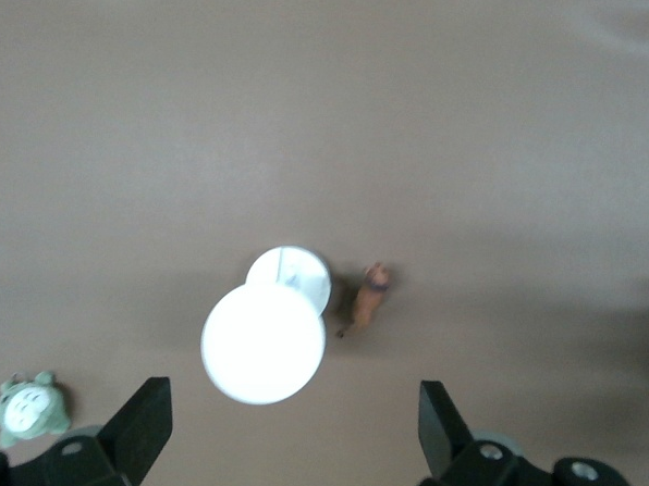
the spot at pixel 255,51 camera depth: 23 inches.
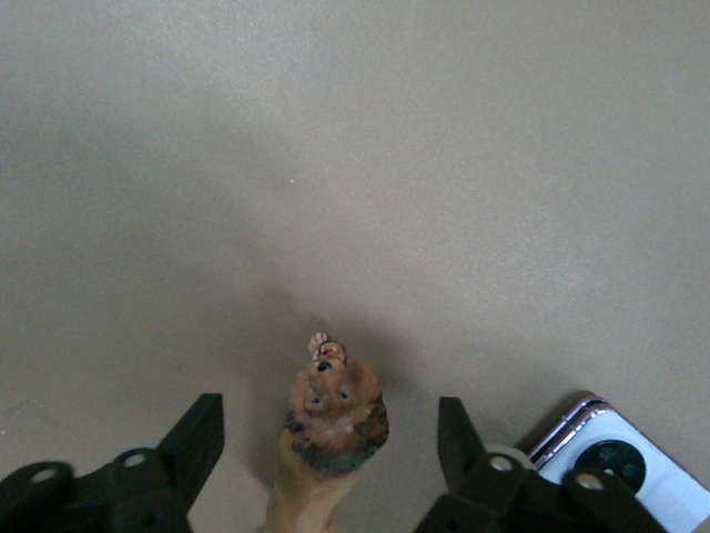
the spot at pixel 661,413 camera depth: 7 inches.
